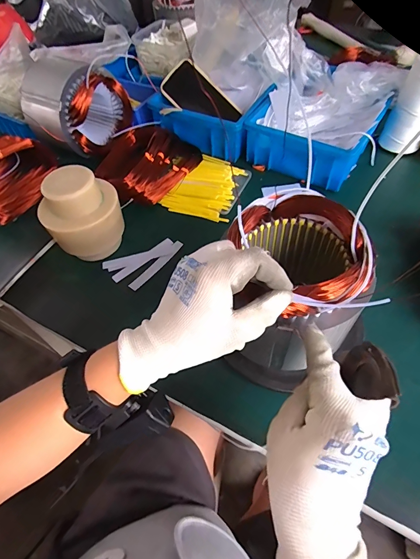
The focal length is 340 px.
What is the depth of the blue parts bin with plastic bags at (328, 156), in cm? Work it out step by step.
Edges: (245, 122), (380, 123)
Physical size ≈ 25.4 cm
Size in the image = √((380 − 245)² + (123 − 122)²) = 135 px
Distance from the camera = focal length × physical size ÷ size in the image = 340 × 25.4 ÷ 135 = 64.0 cm
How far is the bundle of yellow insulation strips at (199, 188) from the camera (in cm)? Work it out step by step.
Edges: (219, 159), (190, 216)
Physical size ≈ 11.7 cm
Size in the image = √((219 − 190)² + (216 − 159)²) = 64 px
Distance from the camera = focal length × physical size ÷ size in the image = 340 × 11.7 ÷ 64 = 62.2 cm
